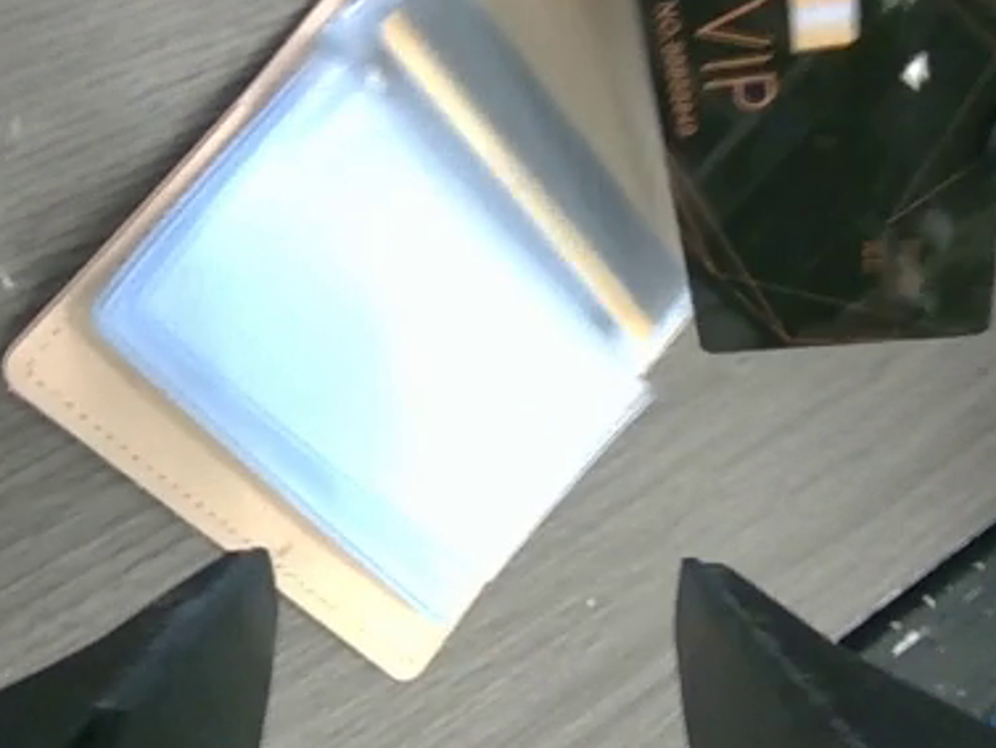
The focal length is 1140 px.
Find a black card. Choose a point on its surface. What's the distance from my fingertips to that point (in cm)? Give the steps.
Where the fingertips would meet: pixel (467, 574), depth ≈ 14.9 cm
Black card: pixel (838, 128), depth ≈ 17.8 cm
Forward = object depth - fingertip depth = 17.8 - 14.9 = 2.9 cm
Right of the fingertips ≈ 5.7 cm
Down from the fingertips ≈ -6.6 cm
Distance = sqrt(forward^2 + right^2 + down^2) = sqrt(2.9^2 + 5.7^2 + (-6.6)^2) = 9.2 cm
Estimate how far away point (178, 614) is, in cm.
11.6
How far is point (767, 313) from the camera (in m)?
0.20
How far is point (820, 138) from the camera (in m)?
0.18
